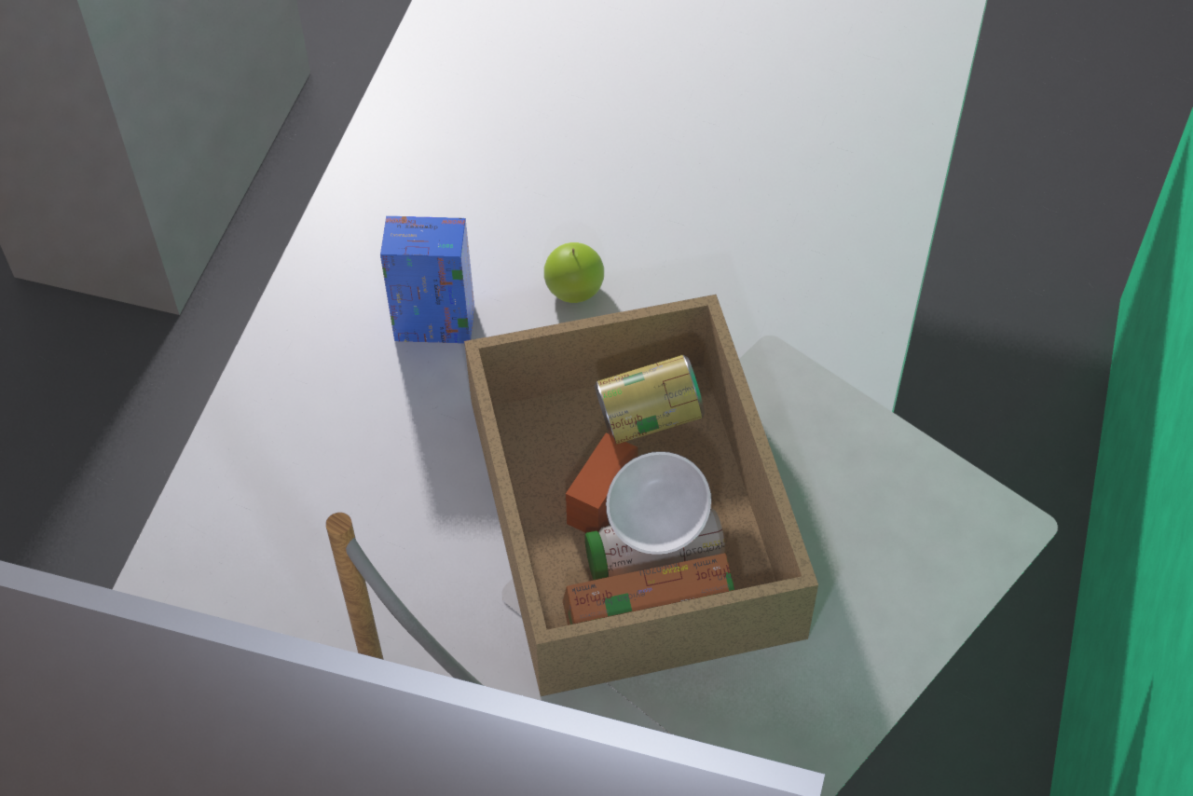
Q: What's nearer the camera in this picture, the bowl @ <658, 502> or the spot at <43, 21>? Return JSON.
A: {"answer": "bowl @ <658, 502>"}
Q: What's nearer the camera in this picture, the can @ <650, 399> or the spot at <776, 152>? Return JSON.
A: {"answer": "can @ <650, 399>"}
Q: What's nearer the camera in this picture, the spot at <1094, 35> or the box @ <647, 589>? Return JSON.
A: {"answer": "box @ <647, 589>"}
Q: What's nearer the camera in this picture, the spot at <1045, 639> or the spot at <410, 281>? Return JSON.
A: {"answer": "spot at <410, 281>"}
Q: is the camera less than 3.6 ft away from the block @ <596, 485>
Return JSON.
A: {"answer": false}
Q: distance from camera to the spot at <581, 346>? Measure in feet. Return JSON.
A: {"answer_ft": 7}
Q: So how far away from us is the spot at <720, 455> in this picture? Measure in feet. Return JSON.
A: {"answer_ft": 7}
